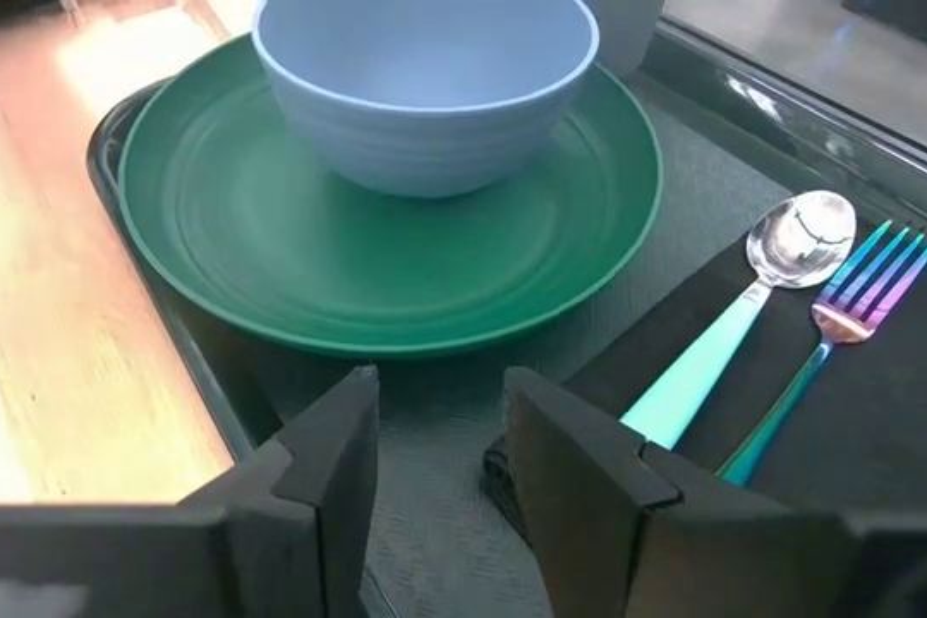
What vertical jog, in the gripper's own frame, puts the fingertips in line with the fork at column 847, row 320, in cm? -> 3.2 cm down
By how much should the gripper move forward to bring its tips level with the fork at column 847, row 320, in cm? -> 12.2 cm
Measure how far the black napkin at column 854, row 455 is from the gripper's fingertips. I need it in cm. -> 18.9 cm
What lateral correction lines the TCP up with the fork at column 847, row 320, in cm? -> 18.4 cm to the right
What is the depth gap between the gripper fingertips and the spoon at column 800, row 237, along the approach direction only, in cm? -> 14.3 cm
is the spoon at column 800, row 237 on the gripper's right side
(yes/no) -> yes
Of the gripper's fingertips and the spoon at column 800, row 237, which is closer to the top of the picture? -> the spoon at column 800, row 237
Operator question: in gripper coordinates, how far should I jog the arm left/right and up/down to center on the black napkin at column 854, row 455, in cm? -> 16.0 cm to the right and 6.7 cm down
